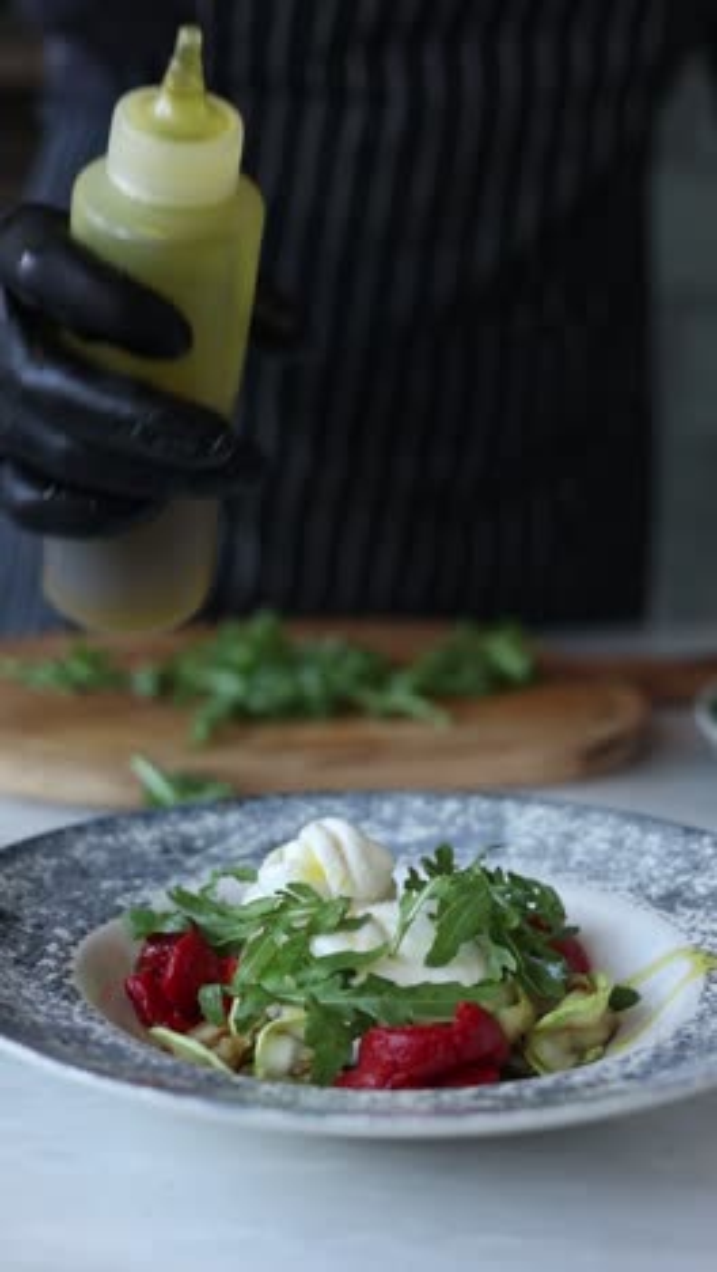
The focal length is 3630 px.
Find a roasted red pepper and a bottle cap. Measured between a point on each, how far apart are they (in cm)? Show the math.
Roasted red pepper: pixel (430, 1053), depth: about 104.9 cm
Bottle cap: pixel (175, 137), depth: about 116.0 cm
Offset in the image plane: about 29.1 cm
Depth offset = 116.0 - 104.9 = 11.1 cm
Total distance = sqrt(offset in the image plane^2 + depth offset^2) = sqrt(29.1^2 + 11.1^2) = 31.1 cm
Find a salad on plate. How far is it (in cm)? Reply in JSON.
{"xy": [370, 968], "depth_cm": 108.8}
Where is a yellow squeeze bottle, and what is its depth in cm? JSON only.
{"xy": [207, 278], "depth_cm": 119.2}
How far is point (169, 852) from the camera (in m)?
1.253
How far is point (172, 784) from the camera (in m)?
1.441
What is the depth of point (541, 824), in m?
1.280
